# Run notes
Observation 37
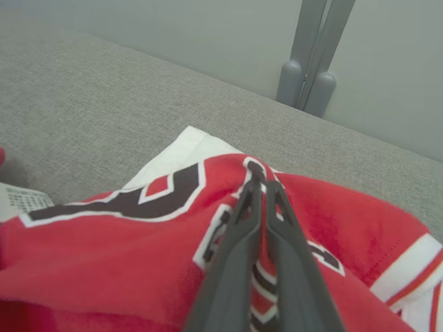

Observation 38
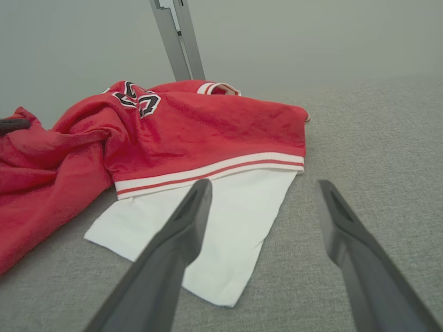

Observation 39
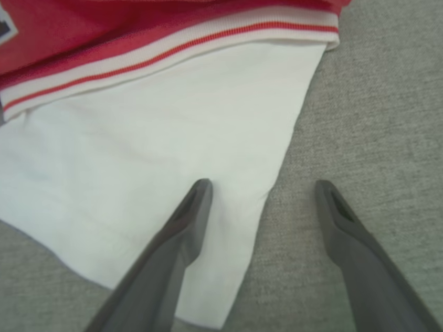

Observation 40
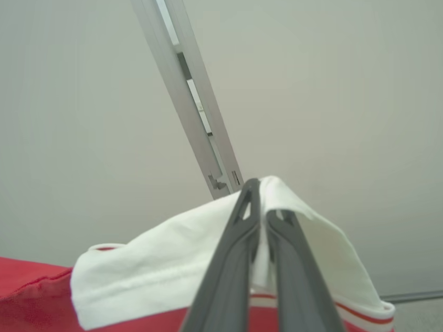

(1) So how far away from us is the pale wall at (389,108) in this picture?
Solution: Approx. 426 mm.
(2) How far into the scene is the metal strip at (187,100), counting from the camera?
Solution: Approx. 513 mm.
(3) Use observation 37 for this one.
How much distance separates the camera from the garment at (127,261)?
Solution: Approx. 83 mm.
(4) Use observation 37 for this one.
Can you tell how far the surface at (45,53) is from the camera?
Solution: Approx. 264 mm.
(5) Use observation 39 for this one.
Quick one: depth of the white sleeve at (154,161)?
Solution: Approx. 109 mm.
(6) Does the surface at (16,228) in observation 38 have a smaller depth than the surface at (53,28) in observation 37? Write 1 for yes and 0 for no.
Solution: 1
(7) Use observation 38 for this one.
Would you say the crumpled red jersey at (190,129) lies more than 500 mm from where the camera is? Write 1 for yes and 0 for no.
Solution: 0
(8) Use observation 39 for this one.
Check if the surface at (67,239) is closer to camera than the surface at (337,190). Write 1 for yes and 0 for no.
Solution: 0
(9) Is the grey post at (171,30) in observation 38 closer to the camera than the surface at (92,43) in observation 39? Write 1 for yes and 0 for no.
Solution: 0
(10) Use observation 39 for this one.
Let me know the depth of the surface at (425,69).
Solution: Approx. 98 mm.
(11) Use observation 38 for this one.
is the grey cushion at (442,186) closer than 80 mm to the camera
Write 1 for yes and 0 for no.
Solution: 0
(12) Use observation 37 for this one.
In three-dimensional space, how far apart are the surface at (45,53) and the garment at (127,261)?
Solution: Approx. 266 mm.
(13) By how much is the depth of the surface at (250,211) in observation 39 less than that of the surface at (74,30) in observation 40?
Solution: 408 mm.
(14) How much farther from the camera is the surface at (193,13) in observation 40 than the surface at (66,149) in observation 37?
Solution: 248 mm.
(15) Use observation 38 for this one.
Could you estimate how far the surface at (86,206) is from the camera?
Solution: Approx. 229 mm.
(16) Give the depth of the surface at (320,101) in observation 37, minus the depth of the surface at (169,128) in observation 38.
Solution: 239 mm.
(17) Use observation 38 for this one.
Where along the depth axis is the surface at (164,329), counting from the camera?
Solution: Approx. 66 mm.
